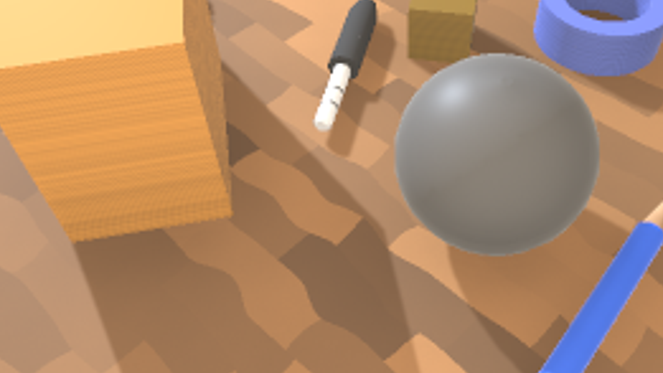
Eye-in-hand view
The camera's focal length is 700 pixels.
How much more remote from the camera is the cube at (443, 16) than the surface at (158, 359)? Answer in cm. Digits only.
5.2

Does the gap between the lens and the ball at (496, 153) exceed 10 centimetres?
yes

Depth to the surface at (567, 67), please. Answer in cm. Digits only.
25.8

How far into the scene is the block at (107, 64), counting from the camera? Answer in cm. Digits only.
17.2

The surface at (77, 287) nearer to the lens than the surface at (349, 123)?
yes

